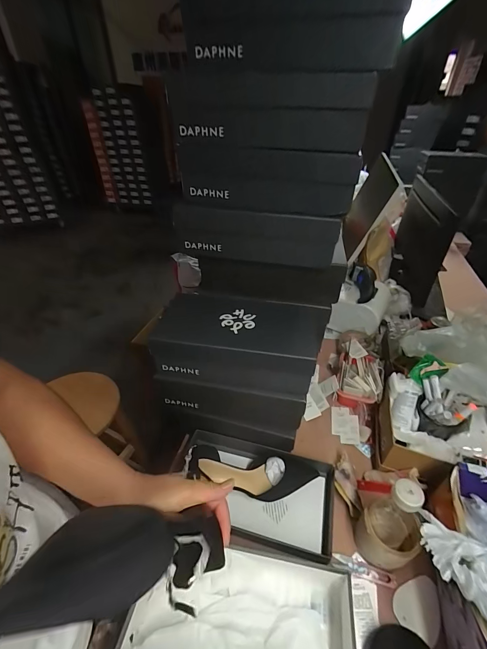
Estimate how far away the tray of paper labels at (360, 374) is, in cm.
79.7
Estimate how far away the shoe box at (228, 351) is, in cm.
61.8
